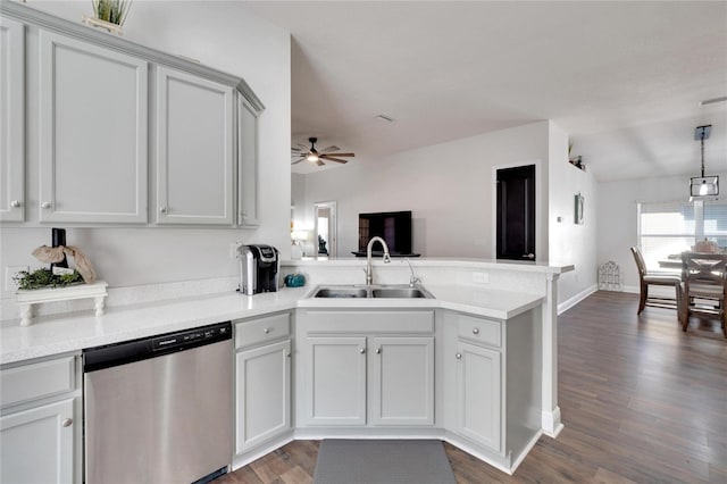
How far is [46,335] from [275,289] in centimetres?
115

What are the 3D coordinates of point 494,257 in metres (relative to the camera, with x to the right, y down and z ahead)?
(2.08, 0.24, 4.94)

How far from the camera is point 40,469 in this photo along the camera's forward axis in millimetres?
1189

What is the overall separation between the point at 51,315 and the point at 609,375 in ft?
13.9

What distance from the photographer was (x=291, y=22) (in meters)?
2.44

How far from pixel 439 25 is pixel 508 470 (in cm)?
307

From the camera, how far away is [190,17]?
2.11 meters

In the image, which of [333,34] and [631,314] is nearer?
[333,34]

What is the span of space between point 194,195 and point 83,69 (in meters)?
0.72

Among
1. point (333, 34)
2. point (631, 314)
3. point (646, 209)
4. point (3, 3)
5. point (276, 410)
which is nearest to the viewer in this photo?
point (3, 3)

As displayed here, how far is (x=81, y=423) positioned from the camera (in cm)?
128

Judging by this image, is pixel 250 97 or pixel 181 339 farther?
pixel 250 97

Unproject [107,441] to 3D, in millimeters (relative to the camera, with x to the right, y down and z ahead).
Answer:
(-1090, 848, 1325)

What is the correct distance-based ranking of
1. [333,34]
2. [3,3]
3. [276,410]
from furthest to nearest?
1. [333,34]
2. [276,410]
3. [3,3]

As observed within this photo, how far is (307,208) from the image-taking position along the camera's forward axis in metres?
8.26

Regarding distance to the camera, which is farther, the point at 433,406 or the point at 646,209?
the point at 646,209

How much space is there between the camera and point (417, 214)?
598cm

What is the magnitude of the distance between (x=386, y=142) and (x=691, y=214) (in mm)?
6906

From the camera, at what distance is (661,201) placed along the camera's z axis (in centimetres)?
700

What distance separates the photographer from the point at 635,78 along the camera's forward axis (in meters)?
3.19

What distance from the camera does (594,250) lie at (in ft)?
24.2

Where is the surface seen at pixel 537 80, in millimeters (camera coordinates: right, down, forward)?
(1833, -1702, 3275)

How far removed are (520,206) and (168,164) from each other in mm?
4523
